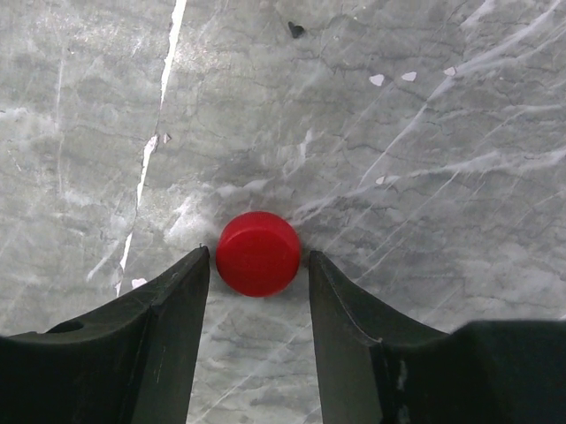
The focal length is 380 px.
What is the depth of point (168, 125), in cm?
13.8
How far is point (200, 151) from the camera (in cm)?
14.1
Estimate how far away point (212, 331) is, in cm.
16.7
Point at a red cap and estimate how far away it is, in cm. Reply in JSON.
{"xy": [258, 247], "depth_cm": 13.9}
